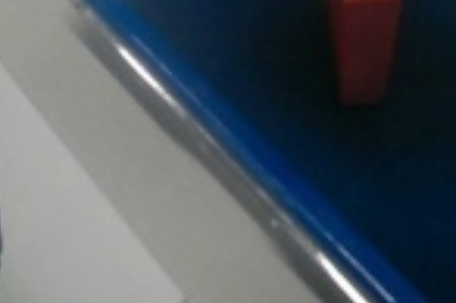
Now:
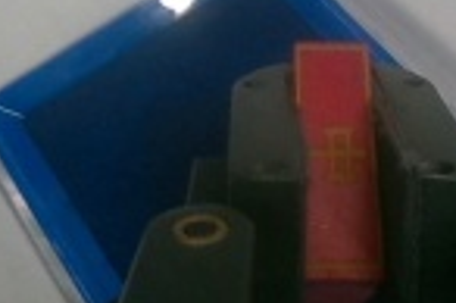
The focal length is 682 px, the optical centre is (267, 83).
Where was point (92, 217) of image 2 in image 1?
[196, 60]
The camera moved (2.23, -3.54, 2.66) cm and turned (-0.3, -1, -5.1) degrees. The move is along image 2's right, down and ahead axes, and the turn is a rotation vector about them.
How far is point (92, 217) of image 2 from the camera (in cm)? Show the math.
In image 1: (196, 60)
Lens distortion: small
Corrected for the turn = (196, 60) rotated by (0.3, 1, 5.1) degrees = (210, 51)
Disparity in y = 51 - 217 = -166 px
Pixels from centre = 51 - 83 = -32 px
Depth = (focal length × move down - pixels from centre × move ahead) / disparity = (682 × (-3.54) - (-32) × 2.66) / (-166) = (-2414.28 - (-85.12)) / (-166) = -2329.16 / (-166) = 14.0 cm
